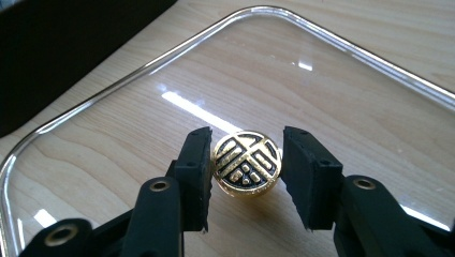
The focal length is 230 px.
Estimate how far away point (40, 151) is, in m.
0.160
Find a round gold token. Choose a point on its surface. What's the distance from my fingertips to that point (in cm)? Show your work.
Where the fingertips would meet: at (245, 142), depth ≈ 11.2 cm
Round gold token: at (247, 161), depth ≈ 9.2 cm
Forward = object depth − fingertip depth = 9.2 − 11.2 = -2.0 cm
Right of the fingertips ≈ -0.1 cm
Down from the fingertips ≈ 0.6 cm
Total distance = √(forward² + right² + down²) = √((-2.0)² + (-0.1)² + 0.6²) = 2.1 cm
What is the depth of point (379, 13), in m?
0.201
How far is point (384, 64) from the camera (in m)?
0.168
